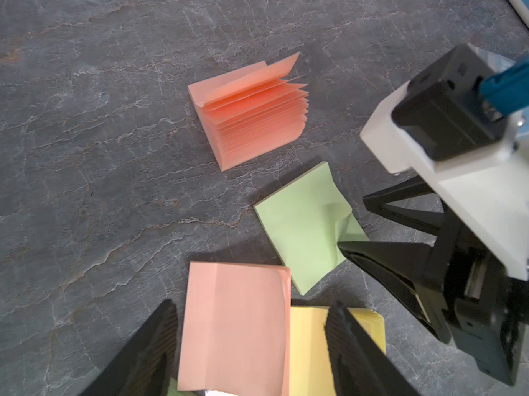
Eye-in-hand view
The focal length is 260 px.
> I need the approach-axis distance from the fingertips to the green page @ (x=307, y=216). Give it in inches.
4.7
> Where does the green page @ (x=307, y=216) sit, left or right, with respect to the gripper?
right
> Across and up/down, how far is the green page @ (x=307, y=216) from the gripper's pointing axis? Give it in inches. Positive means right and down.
2.1, 1.9
